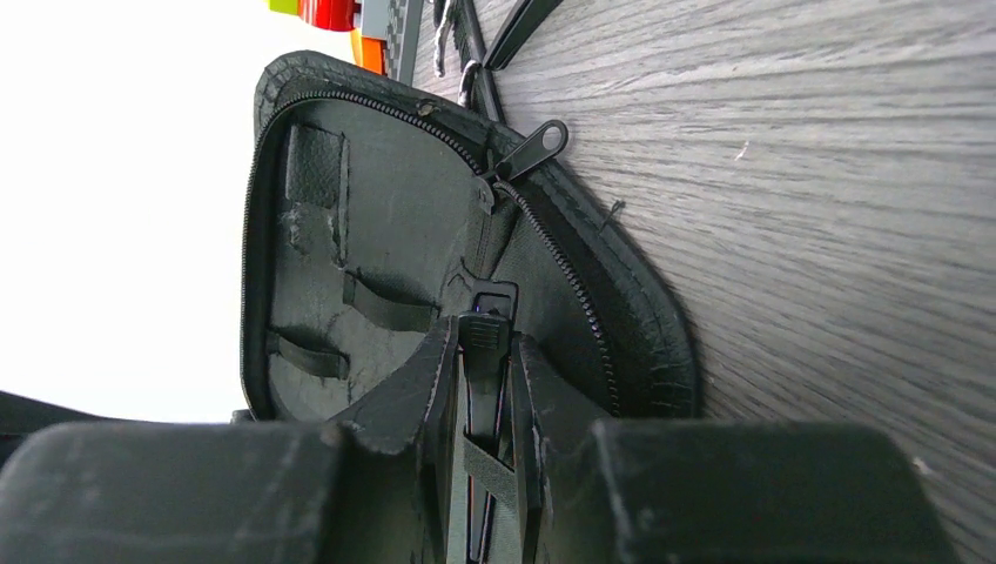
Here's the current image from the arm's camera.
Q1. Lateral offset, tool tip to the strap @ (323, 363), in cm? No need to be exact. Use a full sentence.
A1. The left-right offset of the strap @ (323, 363) with respect to the end effector is 8 cm to the left.

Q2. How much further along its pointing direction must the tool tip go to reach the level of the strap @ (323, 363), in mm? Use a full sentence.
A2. Looking down the gripper's axis, the fingertips are behind the strap @ (323, 363) by 37 mm.

